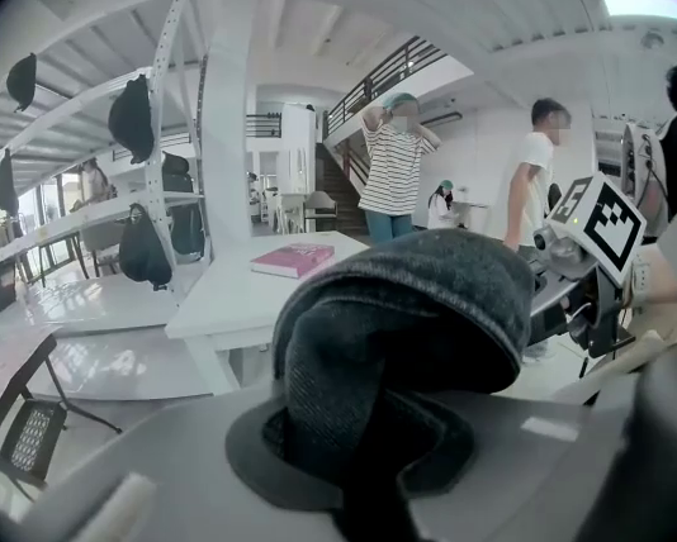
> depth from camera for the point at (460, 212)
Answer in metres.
3.08
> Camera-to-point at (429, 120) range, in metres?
2.96
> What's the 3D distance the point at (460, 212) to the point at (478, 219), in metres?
0.38
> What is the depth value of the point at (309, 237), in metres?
0.95
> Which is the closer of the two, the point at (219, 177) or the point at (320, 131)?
point at (219, 177)
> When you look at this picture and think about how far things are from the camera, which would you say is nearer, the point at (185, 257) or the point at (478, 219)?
point at (185, 257)
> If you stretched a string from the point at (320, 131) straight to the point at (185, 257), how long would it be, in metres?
6.93
